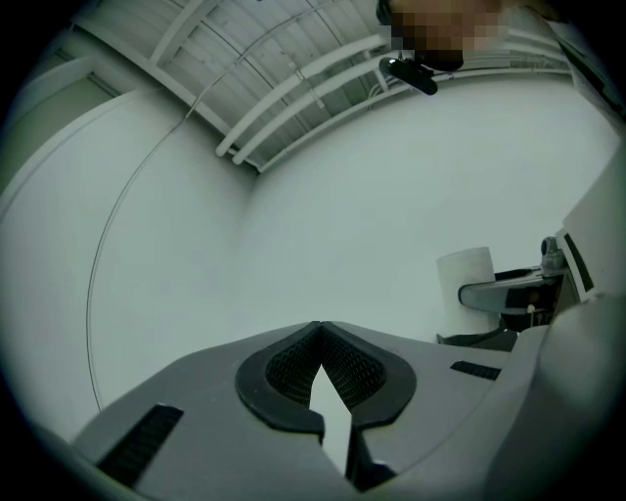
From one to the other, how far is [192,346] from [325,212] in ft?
3.345

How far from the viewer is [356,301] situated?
446 millimetres

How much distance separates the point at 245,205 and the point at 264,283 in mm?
900

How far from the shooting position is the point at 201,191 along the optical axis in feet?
3.027

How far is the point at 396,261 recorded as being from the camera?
42.9cm

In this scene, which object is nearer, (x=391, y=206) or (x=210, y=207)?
(x=391, y=206)

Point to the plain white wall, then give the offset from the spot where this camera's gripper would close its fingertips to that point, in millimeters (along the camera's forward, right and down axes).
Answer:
(323, 205), offset (613, 34, -269)

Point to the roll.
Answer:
(468, 281)

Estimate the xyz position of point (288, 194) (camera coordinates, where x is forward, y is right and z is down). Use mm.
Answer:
(959, -183, -371)

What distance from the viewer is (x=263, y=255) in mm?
816

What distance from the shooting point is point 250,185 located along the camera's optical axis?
55.99 inches

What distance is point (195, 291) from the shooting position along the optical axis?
2.347 feet

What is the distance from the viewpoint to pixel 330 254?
1.897 ft

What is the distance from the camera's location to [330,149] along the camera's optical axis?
94.3 centimetres

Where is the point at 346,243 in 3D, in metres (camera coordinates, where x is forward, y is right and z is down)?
(0.560, 0.122, -0.022)

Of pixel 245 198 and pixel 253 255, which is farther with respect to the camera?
pixel 245 198

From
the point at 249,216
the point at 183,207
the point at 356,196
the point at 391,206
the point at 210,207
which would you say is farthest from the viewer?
the point at 249,216

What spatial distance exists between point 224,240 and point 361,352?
117.4 centimetres

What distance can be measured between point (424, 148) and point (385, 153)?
199mm
